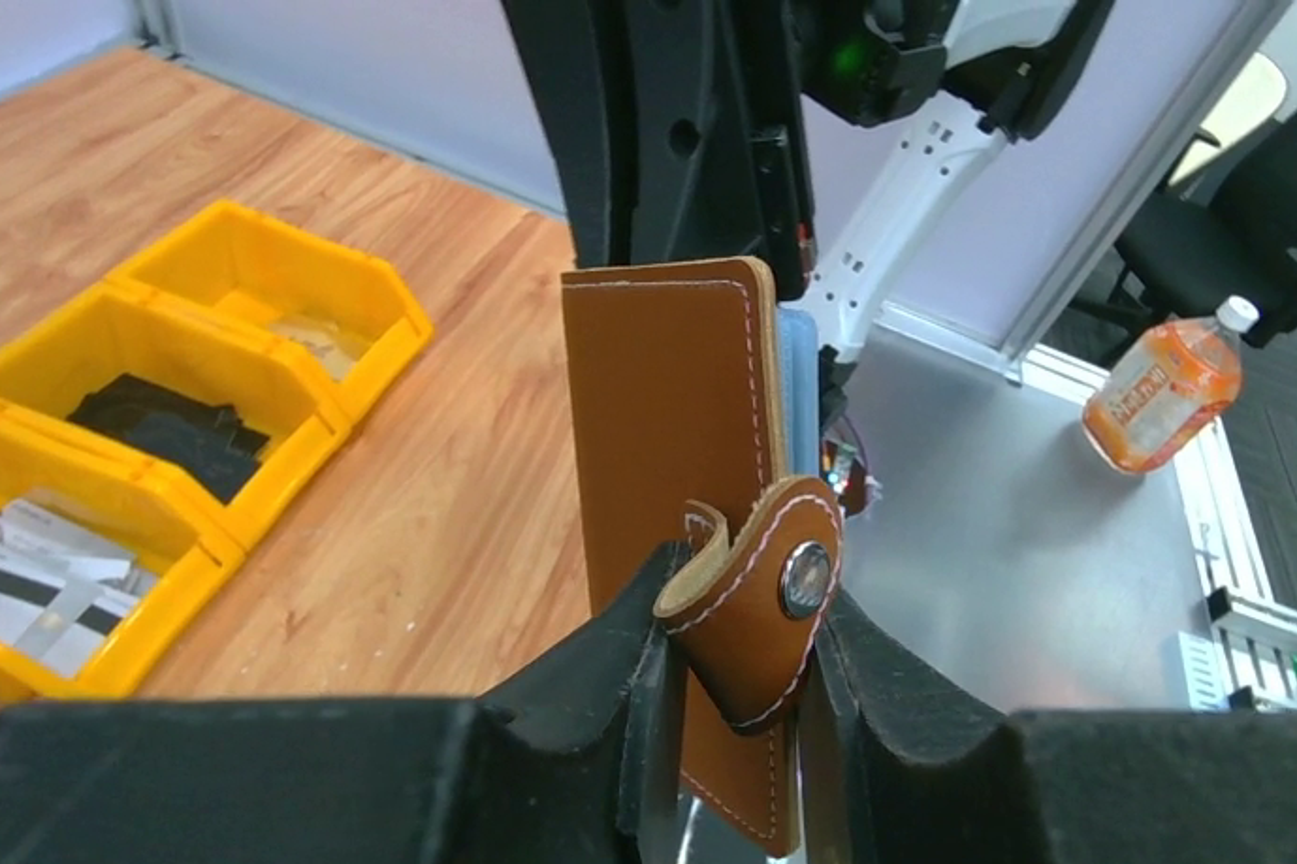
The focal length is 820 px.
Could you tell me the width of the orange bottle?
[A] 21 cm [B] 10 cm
[B]
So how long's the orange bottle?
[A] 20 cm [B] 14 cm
[A]
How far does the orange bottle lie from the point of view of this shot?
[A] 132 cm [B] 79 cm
[B]
